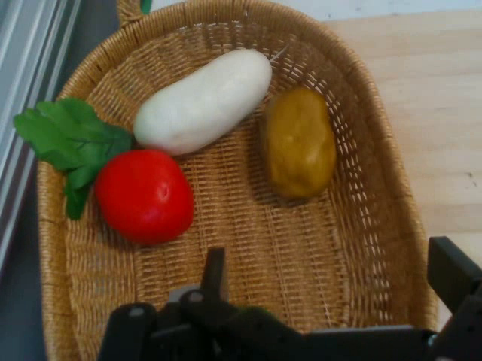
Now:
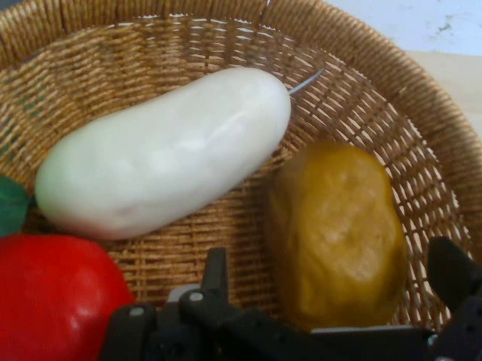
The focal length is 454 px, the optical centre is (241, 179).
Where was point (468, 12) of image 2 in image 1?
out of view
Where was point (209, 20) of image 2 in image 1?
[217, 23]
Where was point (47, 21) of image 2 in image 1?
[128, 41]
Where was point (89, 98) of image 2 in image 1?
[157, 80]
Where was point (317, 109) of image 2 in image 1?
[293, 68]
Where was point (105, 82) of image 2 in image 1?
[165, 69]
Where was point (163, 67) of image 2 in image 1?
[197, 55]
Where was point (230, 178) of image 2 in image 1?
[234, 115]
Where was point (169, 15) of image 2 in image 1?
[194, 25]
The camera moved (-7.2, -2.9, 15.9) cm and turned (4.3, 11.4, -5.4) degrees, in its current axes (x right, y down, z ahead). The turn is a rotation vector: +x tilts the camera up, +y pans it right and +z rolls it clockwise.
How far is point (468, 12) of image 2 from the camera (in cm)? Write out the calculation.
In image 1: out of view, so can't triangulate
Depth ≈ 35.9 cm
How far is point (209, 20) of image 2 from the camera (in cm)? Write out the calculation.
In image 1: (217, 23)
Lens distortion: small
Corrected for the turn = (217, 23) rotated by (-4.3, -11.4, 5.4) degrees = (139, 51)
Disparity in x = 139 - 209 = -70 px
Pixels from centre = 139 - 241 = -102 px
Depth = (focal length · move right - pixels from centre · move ahead) / disparity = (454 · (-7.2) - (-102) · 15.9) / (-70) = (-3268.8 - (-1621.8)) / (-70) = -1647 / (-70) = 23.5 cm
